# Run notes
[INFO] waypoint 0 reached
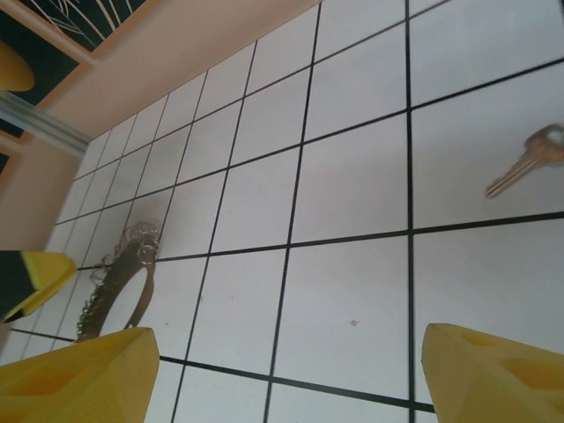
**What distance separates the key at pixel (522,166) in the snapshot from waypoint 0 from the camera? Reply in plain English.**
The range from the camera to the key at pixel (522,166) in the snapshot from waypoint 0 is 0.199 m.

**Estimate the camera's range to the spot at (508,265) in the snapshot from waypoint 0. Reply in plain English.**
The depth of the spot at (508,265) in the snapshot from waypoint 0 is 0.183 m.

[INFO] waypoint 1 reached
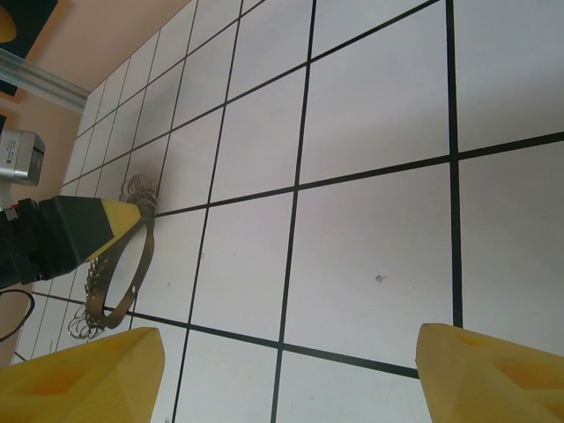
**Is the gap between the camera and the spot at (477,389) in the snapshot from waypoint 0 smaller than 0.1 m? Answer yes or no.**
yes

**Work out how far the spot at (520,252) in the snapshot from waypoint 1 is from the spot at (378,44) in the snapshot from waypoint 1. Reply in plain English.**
Going straight from the spot at (520,252) in the snapshot from waypoint 1 to the spot at (378,44) in the snapshot from waypoint 1 covers 0.150 m.

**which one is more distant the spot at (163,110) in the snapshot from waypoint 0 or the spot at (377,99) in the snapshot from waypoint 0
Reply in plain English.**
Of the spot at (163,110) in the snapshot from waypoint 0 and the spot at (377,99) in the snapshot from waypoint 0, the one farther from the camera is the spot at (163,110) in the snapshot from waypoint 0.

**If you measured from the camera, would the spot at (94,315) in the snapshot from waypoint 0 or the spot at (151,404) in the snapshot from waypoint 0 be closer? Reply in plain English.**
Looking at the spot at (94,315) in the snapshot from waypoint 0 and the spot at (151,404) in the snapshot from waypoint 0, the camera sits closer to the spot at (151,404) in the snapshot from waypoint 0.

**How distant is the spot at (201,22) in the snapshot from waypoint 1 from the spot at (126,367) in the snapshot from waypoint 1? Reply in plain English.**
The distance from the spot at (126,367) in the snapshot from waypoint 1 to the spot at (201,22) in the snapshot from waypoint 1 is 0.436 m.

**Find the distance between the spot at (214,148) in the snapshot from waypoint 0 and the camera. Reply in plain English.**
The image puts the spot at (214,148) in the snapshot from waypoint 0 at a depth of 0.420 m.

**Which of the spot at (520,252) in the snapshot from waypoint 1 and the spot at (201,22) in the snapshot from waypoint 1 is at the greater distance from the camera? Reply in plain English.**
Of the spot at (520,252) in the snapshot from waypoint 1 and the spot at (201,22) in the snapshot from waypoint 1, the more distant from the viewpoint is the spot at (201,22) in the snapshot from waypoint 1.

